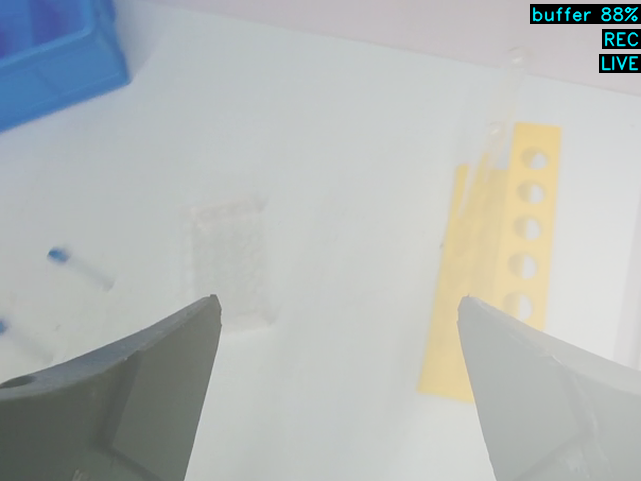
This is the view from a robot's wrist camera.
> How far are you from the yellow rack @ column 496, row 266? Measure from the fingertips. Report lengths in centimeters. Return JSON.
{"estimate_cm": 19.9}
